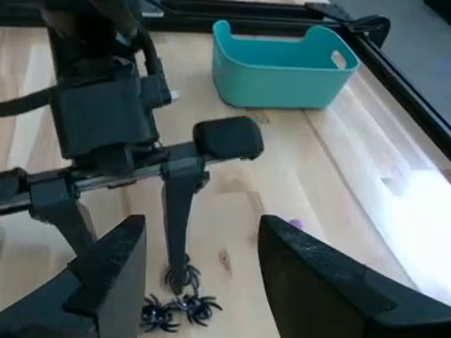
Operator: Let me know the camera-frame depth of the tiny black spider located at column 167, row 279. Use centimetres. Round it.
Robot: From where the picture was taken, the tiny black spider located at column 167, row 279 is about 29 centimeters away.
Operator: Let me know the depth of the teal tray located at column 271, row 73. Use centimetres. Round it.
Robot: From where the picture was taken, the teal tray located at column 271, row 73 is about 41 centimeters away.
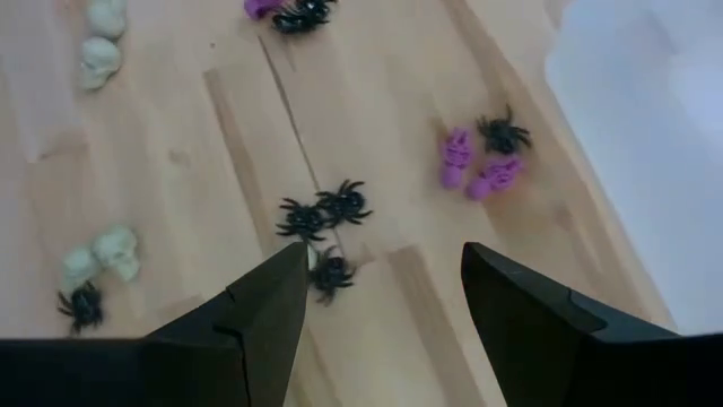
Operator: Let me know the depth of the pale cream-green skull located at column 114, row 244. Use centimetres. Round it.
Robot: From where the picture was taken, the pale cream-green skull located at column 114, row 244 is about 21 centimeters away.
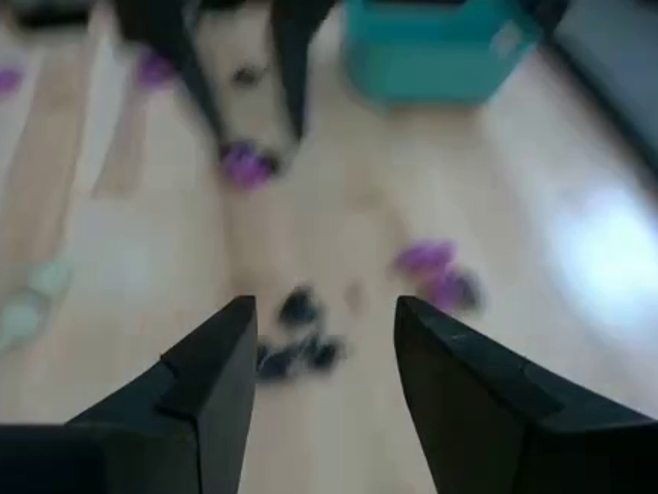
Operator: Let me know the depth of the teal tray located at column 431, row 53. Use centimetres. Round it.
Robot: From where the picture was taken, the teal tray located at column 431, row 53 is about 38 centimeters away.
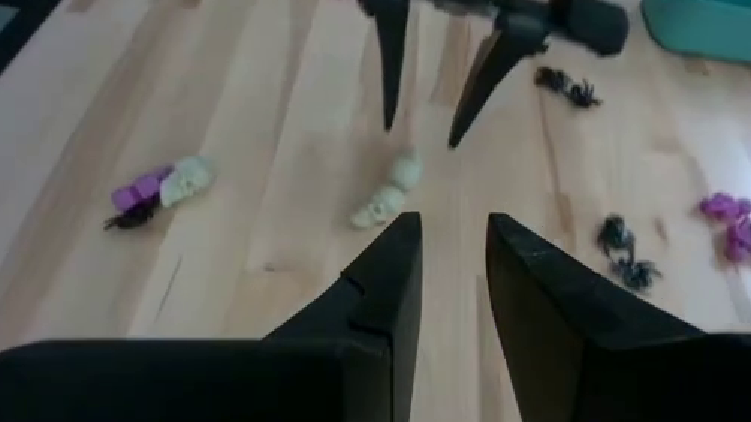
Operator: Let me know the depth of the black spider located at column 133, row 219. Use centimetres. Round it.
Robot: From where the picture was taken, the black spider located at column 133, row 219 is about 27 centimeters away.
